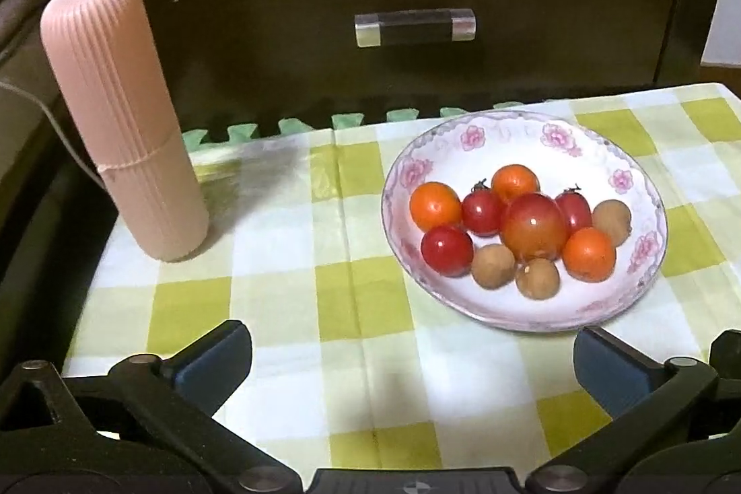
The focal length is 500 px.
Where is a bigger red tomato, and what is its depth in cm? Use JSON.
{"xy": [535, 228], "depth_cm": 28.2}
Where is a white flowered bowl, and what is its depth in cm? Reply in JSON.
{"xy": [460, 152], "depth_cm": 35.7}
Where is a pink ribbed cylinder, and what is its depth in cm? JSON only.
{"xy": [93, 27], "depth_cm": 18.9}
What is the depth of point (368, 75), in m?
0.39
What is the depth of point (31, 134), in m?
0.28
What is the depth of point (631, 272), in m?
0.28
